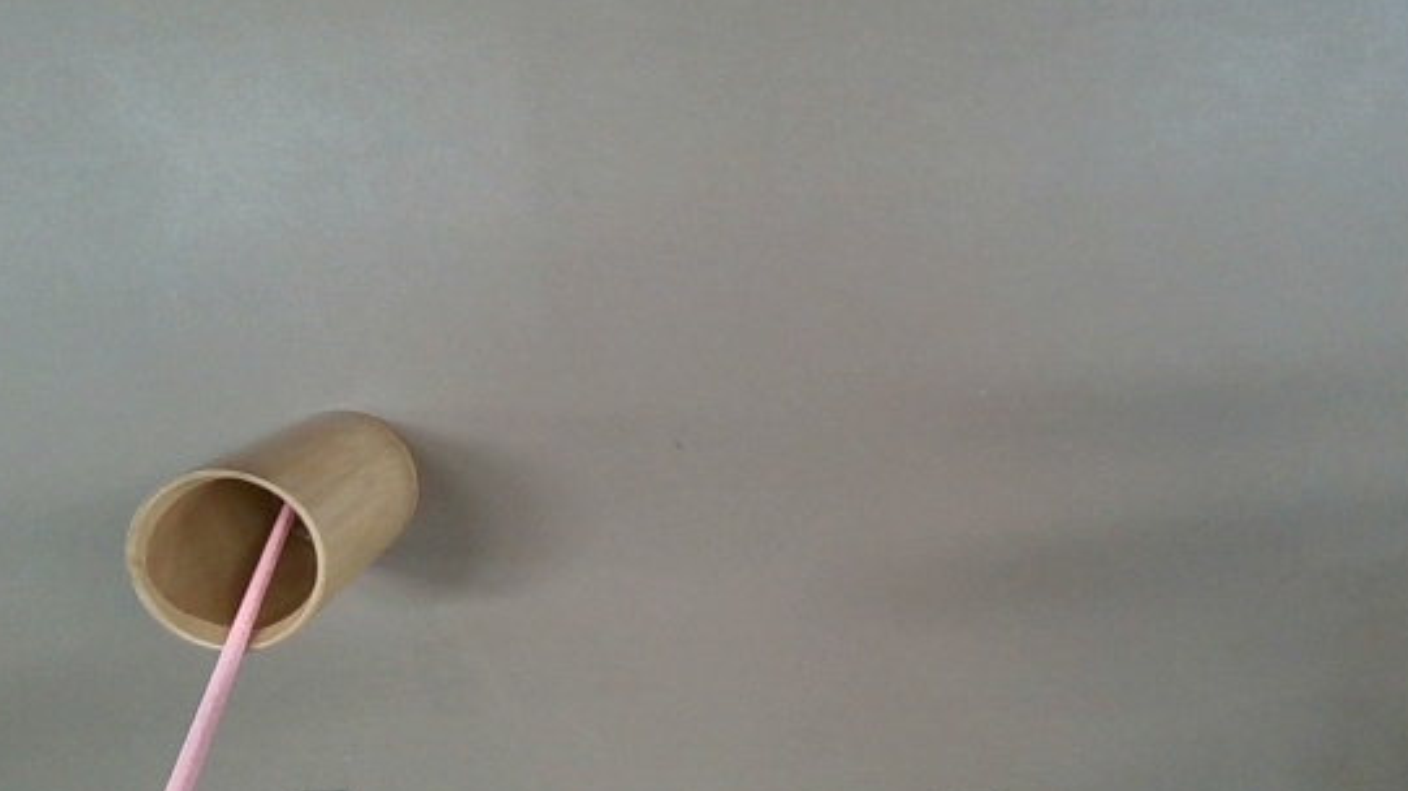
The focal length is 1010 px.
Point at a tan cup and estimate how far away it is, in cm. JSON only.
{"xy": [344, 472], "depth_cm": 46.0}
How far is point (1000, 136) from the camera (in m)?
0.486
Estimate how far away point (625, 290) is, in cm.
50.6
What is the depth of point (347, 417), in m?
0.517
